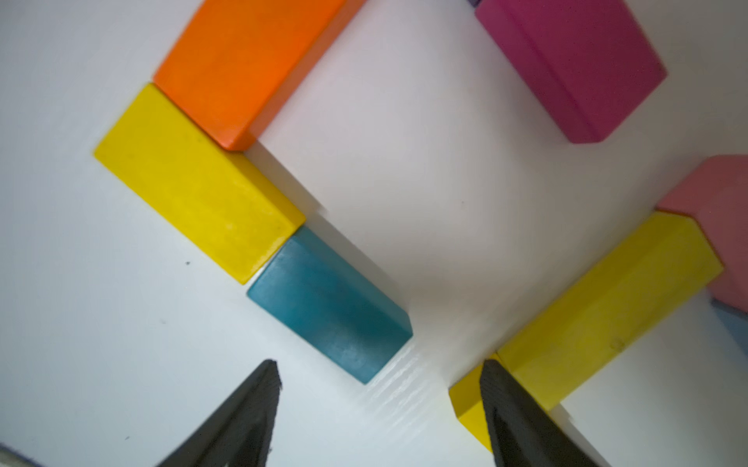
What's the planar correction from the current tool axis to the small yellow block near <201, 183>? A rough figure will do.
Jog 6 cm to the left and 6 cm up.
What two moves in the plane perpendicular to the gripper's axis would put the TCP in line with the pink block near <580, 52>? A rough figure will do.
In the gripper's frame, pointing the fingers straight at the pink block near <580, 52> calls for a shift of 6 cm to the right and 10 cm up.
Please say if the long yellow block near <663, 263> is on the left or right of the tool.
Right, as far as I can tell.
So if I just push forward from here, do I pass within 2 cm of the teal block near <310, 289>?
nope
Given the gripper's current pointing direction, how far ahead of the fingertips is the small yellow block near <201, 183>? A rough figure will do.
2 cm.
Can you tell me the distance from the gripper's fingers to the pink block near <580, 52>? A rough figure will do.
About 12 cm.
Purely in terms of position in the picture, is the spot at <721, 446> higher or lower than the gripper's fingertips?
In the picture, the spot at <721, 446> appears lower than the gripper's fingertips.
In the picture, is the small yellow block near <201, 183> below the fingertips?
Nope.
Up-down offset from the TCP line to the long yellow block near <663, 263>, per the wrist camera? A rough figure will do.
3 cm up in the tool frame.
